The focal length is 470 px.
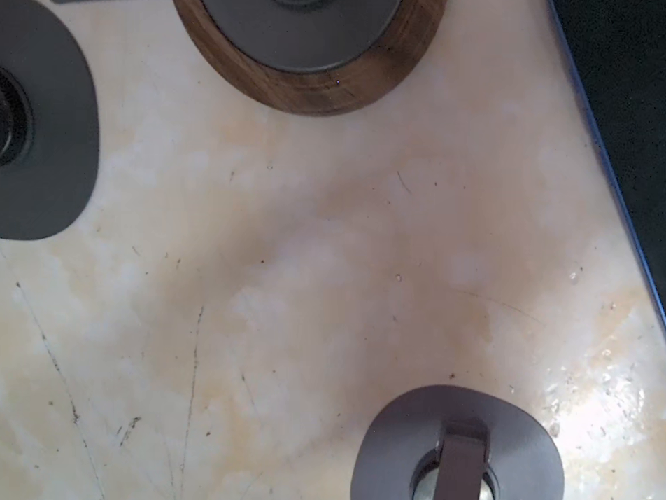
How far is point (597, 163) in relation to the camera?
0.477 ft

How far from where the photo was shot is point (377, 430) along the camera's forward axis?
0.183 metres

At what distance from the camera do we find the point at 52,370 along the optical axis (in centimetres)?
22.6

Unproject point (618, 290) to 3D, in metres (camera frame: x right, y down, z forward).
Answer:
(0.101, 0.013, 0.147)

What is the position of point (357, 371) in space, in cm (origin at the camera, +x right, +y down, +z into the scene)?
(1.0, 4.4, 18.3)

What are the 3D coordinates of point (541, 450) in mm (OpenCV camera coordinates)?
(79, 72, 162)

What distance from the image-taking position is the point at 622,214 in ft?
0.473

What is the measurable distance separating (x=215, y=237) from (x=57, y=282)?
6.8cm

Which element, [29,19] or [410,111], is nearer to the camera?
[410,111]

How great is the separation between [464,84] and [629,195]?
66 mm

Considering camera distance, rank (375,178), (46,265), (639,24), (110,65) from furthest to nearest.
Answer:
1. (46,265)
2. (110,65)
3. (375,178)
4. (639,24)

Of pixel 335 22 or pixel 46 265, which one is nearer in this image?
pixel 335 22

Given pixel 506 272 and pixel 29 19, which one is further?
pixel 29 19

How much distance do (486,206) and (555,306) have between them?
4.2 cm

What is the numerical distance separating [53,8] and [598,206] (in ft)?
0.657

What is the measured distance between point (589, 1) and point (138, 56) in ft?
0.505

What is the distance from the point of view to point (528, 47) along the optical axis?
149 millimetres

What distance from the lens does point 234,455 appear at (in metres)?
0.205

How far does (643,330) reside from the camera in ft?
0.477

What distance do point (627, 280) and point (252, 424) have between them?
154 mm

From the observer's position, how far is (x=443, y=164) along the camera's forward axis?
16.2 centimetres

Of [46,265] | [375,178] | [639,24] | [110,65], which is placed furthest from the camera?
[46,265]

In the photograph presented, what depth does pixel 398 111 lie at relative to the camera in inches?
6.51
